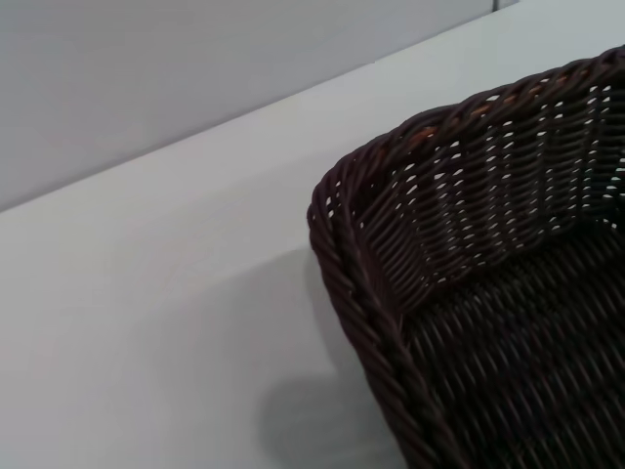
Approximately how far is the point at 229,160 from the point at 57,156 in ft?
0.508

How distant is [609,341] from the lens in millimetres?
413

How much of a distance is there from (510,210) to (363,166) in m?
0.142

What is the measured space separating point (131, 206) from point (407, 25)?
325 mm

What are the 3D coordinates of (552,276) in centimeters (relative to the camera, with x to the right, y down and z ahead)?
(18.4, 2.9, 44.7)

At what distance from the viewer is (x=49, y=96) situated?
49.5 centimetres

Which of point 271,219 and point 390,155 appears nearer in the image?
point 390,155

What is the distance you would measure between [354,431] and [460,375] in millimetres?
83

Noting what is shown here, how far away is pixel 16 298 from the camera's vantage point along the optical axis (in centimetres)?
51.4

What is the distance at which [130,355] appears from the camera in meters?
0.467

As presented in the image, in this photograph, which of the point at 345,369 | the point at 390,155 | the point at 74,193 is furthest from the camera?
the point at 74,193

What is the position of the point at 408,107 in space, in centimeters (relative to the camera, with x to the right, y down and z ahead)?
(9.9, -12.4, 57.4)

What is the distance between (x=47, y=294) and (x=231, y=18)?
28.3 centimetres

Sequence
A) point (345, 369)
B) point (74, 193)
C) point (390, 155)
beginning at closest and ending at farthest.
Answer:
point (390, 155)
point (345, 369)
point (74, 193)

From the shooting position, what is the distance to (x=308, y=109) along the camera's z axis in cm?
59.4

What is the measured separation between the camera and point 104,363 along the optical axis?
466 mm

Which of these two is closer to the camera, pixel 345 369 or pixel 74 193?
pixel 345 369

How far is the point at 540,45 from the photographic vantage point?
59.2 cm

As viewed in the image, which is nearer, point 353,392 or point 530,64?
point 353,392

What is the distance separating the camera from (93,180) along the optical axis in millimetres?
581

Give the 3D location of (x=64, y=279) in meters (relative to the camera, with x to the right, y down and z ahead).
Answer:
(-0.208, 0.037, 0.519)

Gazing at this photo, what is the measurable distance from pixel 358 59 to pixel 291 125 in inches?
3.99

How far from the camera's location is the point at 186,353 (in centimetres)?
46.2
